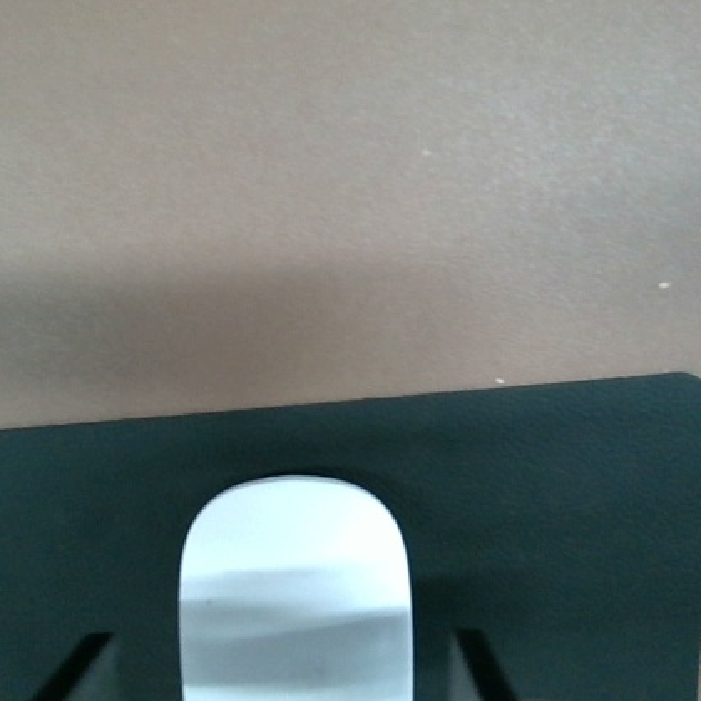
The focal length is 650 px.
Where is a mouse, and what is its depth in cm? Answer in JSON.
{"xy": [295, 586], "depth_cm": 15.6}
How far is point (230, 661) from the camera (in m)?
0.16
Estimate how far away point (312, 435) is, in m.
0.17
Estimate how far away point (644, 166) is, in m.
0.15
